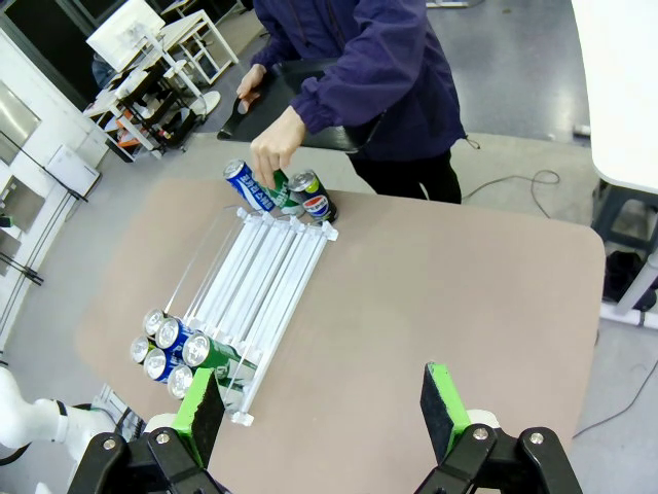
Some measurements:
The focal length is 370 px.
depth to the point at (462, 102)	1.955 meters
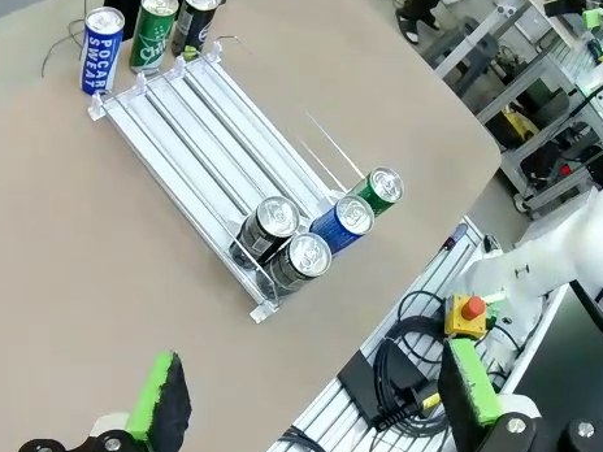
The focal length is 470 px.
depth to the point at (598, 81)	1.896 meters
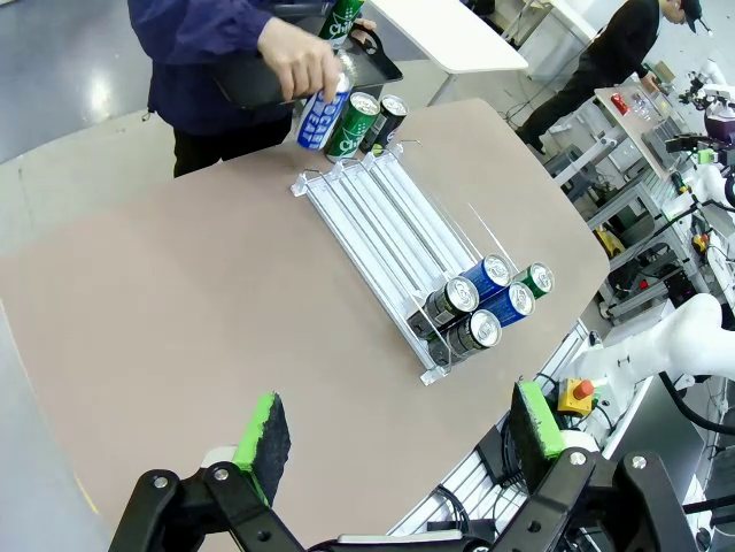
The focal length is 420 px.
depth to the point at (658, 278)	2.083 meters
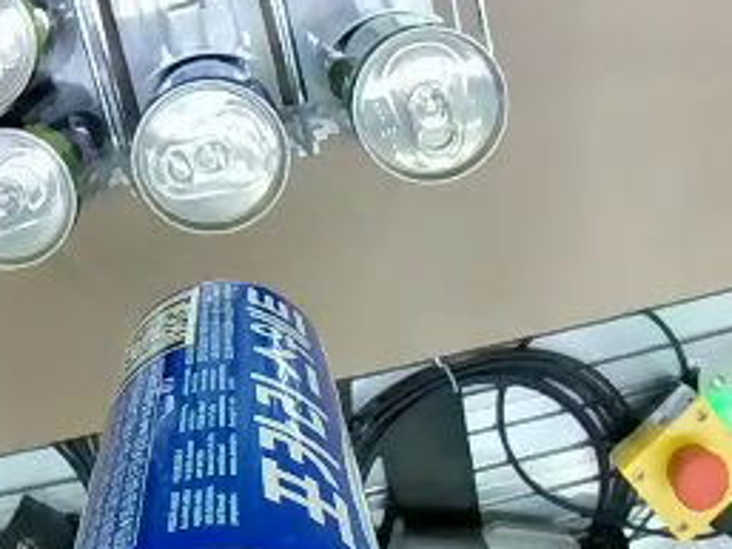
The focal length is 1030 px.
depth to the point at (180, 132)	0.329 meters
